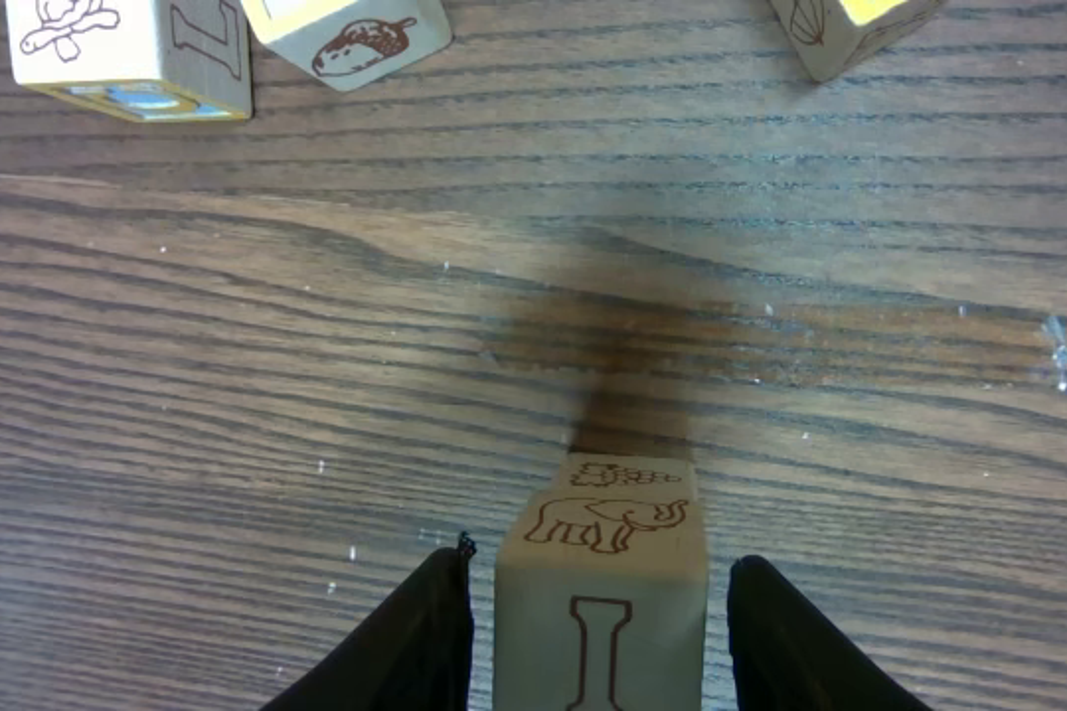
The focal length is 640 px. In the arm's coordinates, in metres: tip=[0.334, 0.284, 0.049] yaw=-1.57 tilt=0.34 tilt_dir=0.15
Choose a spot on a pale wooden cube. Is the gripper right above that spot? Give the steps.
Pale wooden cube: at (840, 30)
Going straight down, the gripper lands at: (615, 588)
Error right in the picture ≈ 0.039 m
Error up in the picture ≈ 0.091 m
Picture right, in the arm's axes = (cos(yaw), sin(yaw)) = (cos(-1.57), sin(-1.57)) = (0.001, -1.000)
Picture up, in the arm's axes = (-sin(yaw), cos(yaw)) = (1.000, 0.001)
Move = error right × picture right + error up × picture up = 0.039 × (0.001, -1.000) + 0.091 × (1.000, 0.001) = (0.091, -0.039) m
Goal = tip + move = (0.334, 0.284) + (0.091, -0.039) = (0.425, 0.245) m
Length of the move = √(0.091² + (-0.039)²) = 0.099 m
Lined up (within 0.02 m)? 0.099 ≥ 0.02, so no
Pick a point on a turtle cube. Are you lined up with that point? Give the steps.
Turtle cube: at (348, 40)
Going straight down, the gripper lands at: (615, 588)
Error right in the picture ≈ -0.055 m
Error up in the picture ≈ 0.093 m
Picture right, in the arm's axes = (cos(yaw), sin(yaw)) = (cos(-1.57), sin(-1.57)) = (0.001, -1.000)
Picture up, in the arm's axes = (-sin(yaw), cos(yaw)) = (1.000, 0.001)
Move = error right × picture right + error up × picture up = -0.055 × (0.001, -1.000) + 0.093 × (1.000, 0.001) = (0.093, 0.055) m
Goal = tip + move = (0.334, 0.284) + (0.093, 0.055) = (0.427, 0.339) m
Length of the move = √(0.093² + 0.055²) = 0.108 m
Lined up (within 0.02 m)? 0.108 ≥ 0.02, so no
